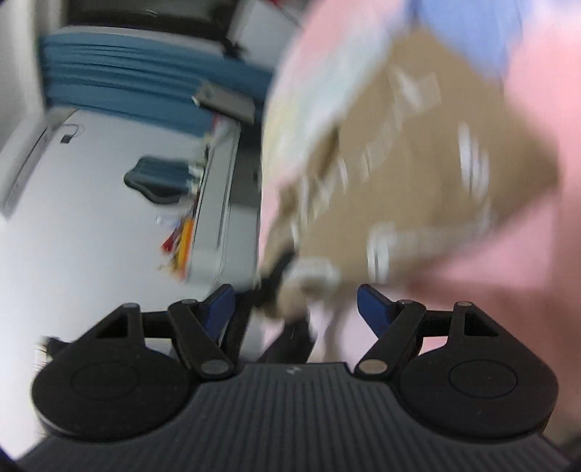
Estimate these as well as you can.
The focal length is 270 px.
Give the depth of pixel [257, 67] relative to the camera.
158.5 cm.

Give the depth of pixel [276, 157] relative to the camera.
52.3 cm.

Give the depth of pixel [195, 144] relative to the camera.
168.3 cm.

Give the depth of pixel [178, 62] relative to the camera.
138.8 cm.

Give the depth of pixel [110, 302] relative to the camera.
121.9 cm.

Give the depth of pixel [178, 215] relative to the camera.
162.1 cm.

